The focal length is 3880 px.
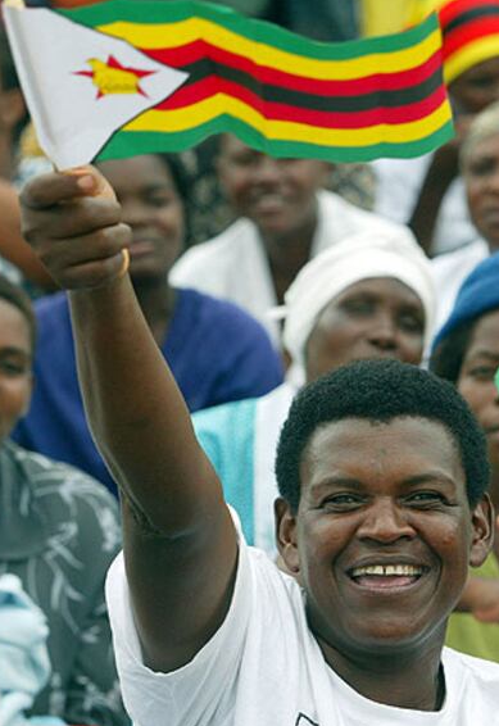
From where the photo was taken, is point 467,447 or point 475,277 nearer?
point 467,447

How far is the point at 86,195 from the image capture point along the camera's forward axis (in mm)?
5766

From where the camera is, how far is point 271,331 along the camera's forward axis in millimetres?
13312

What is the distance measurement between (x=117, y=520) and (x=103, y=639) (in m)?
0.50

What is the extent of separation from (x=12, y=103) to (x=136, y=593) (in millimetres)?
6808

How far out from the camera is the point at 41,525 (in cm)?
1014

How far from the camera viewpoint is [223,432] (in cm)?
1005

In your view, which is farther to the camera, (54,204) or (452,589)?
(452,589)

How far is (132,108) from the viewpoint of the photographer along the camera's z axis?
637cm

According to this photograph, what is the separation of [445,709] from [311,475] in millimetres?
482

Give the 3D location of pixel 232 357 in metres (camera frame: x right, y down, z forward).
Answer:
(-0.05, -0.02, 12.05)

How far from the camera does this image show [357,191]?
15048 millimetres

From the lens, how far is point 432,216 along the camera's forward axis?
14919mm

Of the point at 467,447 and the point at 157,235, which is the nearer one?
the point at 467,447

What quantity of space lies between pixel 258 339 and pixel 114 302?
6168mm

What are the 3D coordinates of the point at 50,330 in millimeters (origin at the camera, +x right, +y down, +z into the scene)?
(-622, -102, 12157)

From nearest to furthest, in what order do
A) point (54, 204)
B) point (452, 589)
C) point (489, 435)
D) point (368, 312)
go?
1. point (54, 204)
2. point (452, 589)
3. point (489, 435)
4. point (368, 312)

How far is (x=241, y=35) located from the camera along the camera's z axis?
7.53 m

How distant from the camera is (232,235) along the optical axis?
1395 cm

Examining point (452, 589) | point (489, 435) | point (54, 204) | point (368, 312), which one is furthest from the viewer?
point (368, 312)

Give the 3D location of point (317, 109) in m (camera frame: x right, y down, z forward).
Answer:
(0.14, -0.50, 7.72)

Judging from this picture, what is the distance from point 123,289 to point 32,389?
578 cm

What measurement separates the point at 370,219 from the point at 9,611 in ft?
16.5
